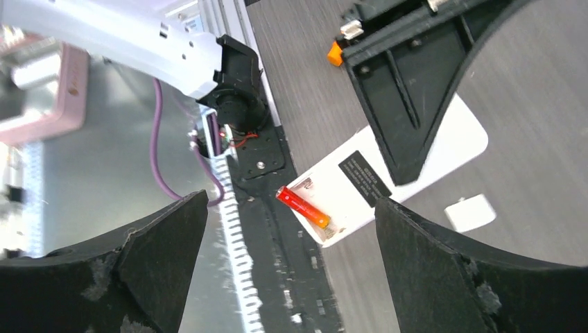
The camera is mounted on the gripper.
From where this photo was taken, how far away is the point at 424,259 in mm? -> 92 millimeters
What is the distance between the camera and the remote at 444,152 in mm? -> 182 millimeters
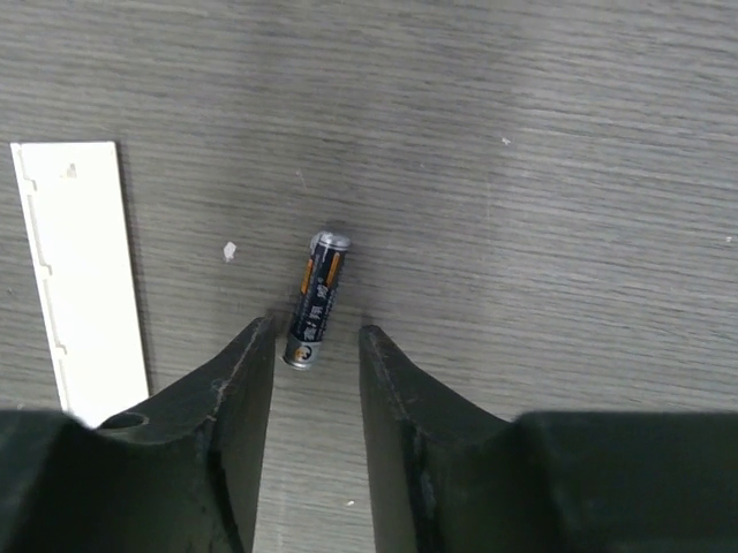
From where this photo was taken, how far away is the dark battery at 318,300 in mm? -> 142 millimeters
What is the distance between the camera and the point at 133,122 in mm? -> 130 millimeters
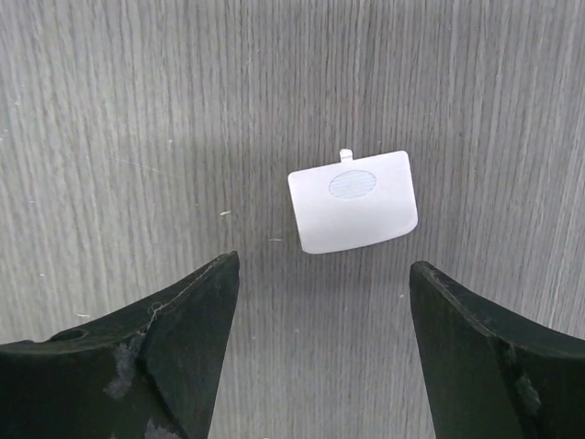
From where this photo was taken, how far away is the white battery cover at 354,201 in mm? -> 159 millimeters
What is the distance between the camera and the point at 28,28 in mm? -> 137 millimeters
